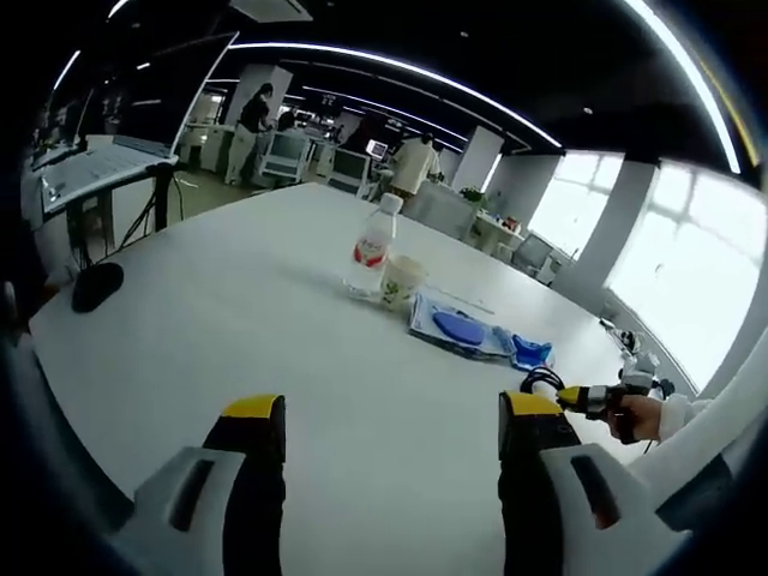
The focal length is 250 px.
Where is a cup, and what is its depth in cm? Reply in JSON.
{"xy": [403, 276], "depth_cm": 39.3}
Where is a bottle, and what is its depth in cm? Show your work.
Position in the image: (372, 249)
Opposite edges: (358, 241), (388, 250)
Size in pixels = √((388 − 358)² + (250 − 241)²) = 31 px
True size ≈ 4.7 cm
Distance = focal length × true size / size in pixels = 250 × 4.7 / 31 = 37.9 cm
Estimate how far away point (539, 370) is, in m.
0.409
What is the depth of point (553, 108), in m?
2.582
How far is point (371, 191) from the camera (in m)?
2.904
